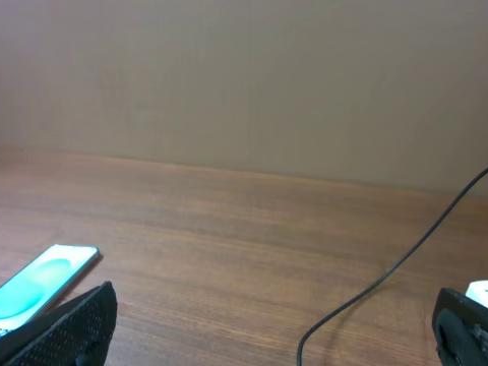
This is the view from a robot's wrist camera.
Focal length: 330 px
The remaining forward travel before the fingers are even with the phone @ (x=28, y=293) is 0.19 m.
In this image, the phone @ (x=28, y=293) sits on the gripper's left.
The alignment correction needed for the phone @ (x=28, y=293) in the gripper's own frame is 0.26 m to the left and 0.18 m down.
